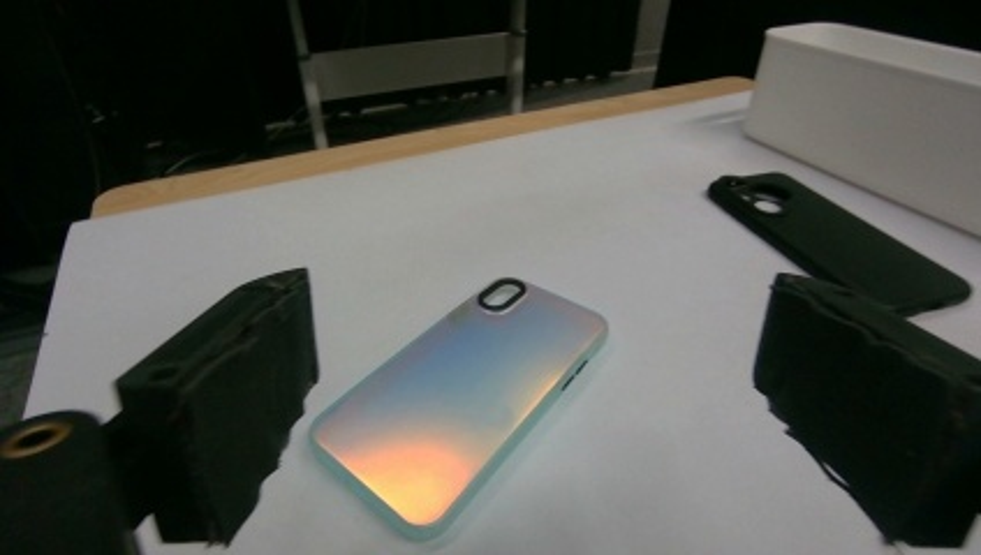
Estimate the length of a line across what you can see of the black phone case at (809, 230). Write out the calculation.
Real span ~ 16.1 cm
Opposite edges: (720, 178), (937, 306)
Apparent span = sqrt((937 - 720)**2 + (306 - 178)**2) = 252 px
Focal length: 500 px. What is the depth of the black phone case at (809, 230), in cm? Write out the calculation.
Depth = focal length * real span / apparent span = 500 * 16.1 / 252 = 31.9 cm
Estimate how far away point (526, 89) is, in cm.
247.0
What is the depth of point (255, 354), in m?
0.073
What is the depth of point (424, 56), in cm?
173.6
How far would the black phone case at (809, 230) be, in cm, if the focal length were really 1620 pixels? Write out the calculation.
Depth = focal length * real span / apparent span = 1620 * 16.1 / 252 = 103.5 cm
